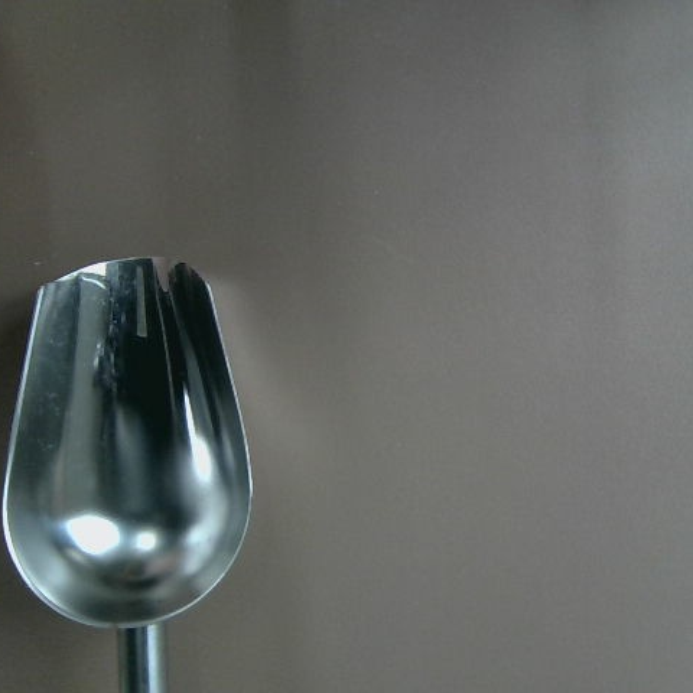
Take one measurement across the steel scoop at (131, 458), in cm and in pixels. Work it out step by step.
True size ≈ 14.5 cm
Edge pixels: (111, 626), (157, 259)
Size in the image = sqrt((157 - 111)^2 + (626 - 259)^2) = 370 px
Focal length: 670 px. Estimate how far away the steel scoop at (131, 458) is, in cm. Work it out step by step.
Depth = focal length * true size / size in the image = 670 * 14.5 / 370 = 26.3 cm
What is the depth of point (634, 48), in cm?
28.8
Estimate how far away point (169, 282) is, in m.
0.28
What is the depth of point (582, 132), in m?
0.29
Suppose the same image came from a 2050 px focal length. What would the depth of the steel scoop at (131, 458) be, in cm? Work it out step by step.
Depth = focal length * true size / size in the image = 2050 * 14.5 / 370 = 80.3 cm
